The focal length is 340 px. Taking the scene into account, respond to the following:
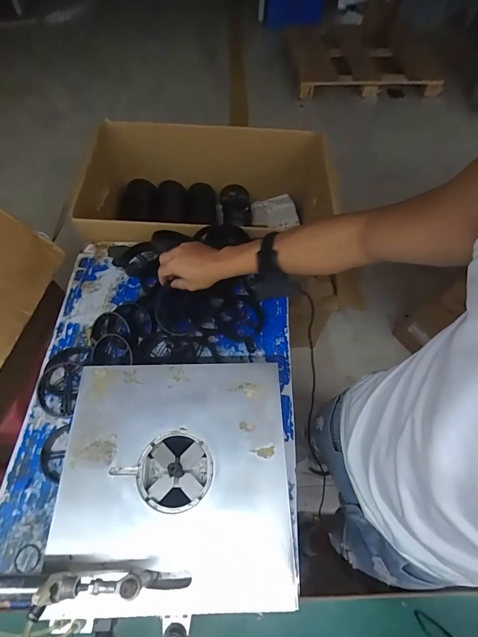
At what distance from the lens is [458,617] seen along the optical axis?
49.9 cm

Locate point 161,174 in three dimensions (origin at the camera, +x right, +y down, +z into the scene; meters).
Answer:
(-0.300, -0.557, 1.313)

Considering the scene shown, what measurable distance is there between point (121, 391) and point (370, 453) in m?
0.364

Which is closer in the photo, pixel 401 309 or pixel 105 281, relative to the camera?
pixel 105 281

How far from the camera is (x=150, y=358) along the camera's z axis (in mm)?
688

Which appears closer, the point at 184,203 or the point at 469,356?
the point at 469,356

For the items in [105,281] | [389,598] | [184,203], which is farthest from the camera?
[184,203]

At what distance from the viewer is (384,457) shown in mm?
429

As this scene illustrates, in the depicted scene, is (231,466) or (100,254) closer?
(231,466)

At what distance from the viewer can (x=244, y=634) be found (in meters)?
0.486

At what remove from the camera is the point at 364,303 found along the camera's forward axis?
1.437 metres

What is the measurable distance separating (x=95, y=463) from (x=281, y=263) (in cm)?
38.5

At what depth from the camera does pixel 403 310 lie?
4.968 ft

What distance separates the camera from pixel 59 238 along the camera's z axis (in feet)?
2.758

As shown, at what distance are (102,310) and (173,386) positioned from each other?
33.8 cm

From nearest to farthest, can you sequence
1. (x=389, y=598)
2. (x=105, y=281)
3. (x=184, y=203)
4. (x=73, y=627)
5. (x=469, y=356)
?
(x=469, y=356), (x=73, y=627), (x=389, y=598), (x=105, y=281), (x=184, y=203)

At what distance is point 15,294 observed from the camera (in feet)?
2.338

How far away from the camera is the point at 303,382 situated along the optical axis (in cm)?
139.7

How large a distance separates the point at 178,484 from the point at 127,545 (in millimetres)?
88

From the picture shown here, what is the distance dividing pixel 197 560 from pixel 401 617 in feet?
1.105

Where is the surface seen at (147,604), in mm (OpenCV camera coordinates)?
(-104, 323, 383)

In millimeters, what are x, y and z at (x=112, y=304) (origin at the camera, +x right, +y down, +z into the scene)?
(-282, -32, 758)

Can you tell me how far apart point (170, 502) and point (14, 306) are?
527 mm
